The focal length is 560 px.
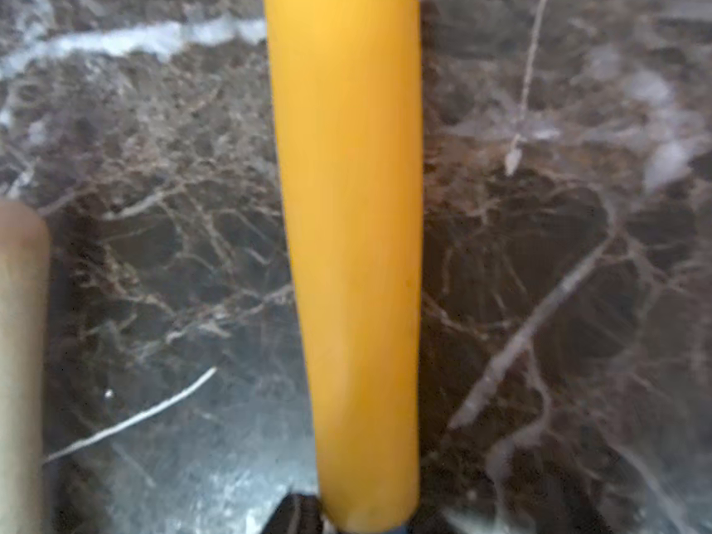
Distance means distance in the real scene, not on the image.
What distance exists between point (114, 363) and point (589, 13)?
0.375 feet

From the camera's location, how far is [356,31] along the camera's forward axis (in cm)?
8.0

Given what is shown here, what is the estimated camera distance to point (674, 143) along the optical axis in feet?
0.295

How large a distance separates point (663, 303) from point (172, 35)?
10.4cm

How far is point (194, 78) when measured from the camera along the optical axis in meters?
0.110

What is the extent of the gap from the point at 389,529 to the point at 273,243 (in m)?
0.052

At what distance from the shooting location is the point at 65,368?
0.424 feet

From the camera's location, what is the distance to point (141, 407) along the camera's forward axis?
0.126 meters

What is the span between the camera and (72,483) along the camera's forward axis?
13.4 cm

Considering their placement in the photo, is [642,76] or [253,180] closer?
[642,76]

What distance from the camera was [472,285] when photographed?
0.339ft

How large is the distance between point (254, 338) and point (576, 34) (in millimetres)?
82

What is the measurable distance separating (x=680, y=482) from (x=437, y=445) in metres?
0.045

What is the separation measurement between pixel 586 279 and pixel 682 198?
0.069 ft

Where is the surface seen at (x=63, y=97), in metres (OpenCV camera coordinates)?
(-0.059, -0.033, 0.118)

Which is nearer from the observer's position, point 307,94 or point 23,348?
point 307,94

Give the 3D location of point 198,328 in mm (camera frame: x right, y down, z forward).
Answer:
(-31, 11, 119)

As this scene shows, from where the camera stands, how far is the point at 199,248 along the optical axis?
0.116 m

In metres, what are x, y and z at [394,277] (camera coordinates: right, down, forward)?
(0.007, 0.001, 0.090)

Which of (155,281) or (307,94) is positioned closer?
(307,94)

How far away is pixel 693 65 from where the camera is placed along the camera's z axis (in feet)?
0.285
